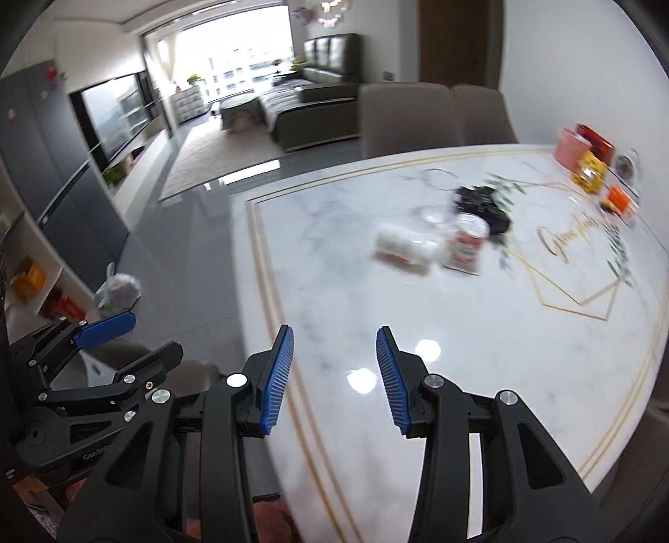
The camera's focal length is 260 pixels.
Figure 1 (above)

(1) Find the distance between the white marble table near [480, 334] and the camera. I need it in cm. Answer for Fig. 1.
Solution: 28.9
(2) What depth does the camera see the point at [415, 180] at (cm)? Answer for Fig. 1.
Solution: 51.3
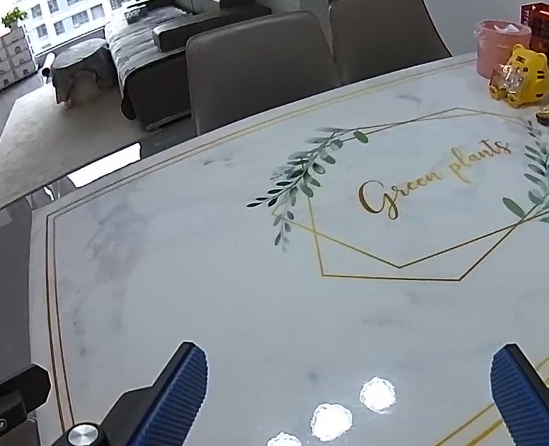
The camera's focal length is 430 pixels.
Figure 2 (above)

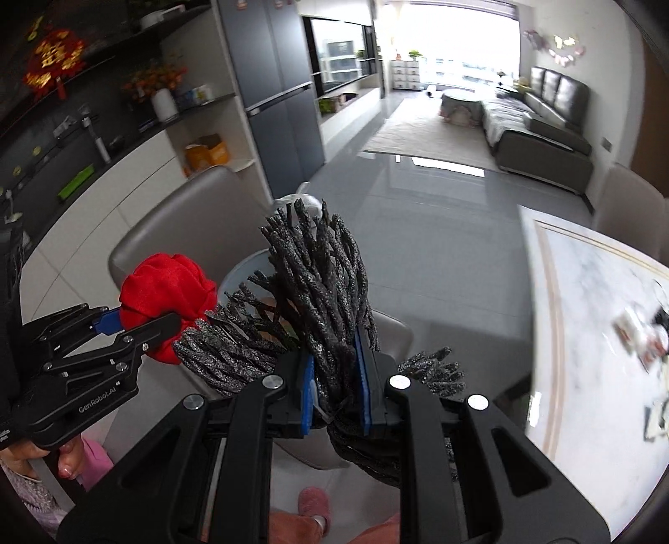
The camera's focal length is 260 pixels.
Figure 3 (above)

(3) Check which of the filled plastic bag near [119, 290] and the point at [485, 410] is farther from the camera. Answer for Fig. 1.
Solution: filled plastic bag near [119, 290]
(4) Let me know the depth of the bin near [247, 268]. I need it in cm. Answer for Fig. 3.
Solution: 48.9
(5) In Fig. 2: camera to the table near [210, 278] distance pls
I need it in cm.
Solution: 57.1
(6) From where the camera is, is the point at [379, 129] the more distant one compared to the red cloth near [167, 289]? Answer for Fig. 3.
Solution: Yes
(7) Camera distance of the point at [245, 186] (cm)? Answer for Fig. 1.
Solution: 193.9
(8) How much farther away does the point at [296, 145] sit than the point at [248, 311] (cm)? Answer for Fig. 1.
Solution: 187.0
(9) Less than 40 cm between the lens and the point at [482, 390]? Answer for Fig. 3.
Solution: No
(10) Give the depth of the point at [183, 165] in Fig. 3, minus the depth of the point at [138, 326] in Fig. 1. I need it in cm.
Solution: 25.4
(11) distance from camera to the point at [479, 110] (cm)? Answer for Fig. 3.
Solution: 241.1
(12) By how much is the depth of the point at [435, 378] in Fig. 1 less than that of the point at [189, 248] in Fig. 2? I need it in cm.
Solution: 54.6
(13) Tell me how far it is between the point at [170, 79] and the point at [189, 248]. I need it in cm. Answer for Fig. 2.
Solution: 215.9
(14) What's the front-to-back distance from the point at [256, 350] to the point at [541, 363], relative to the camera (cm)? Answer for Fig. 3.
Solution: 14.9
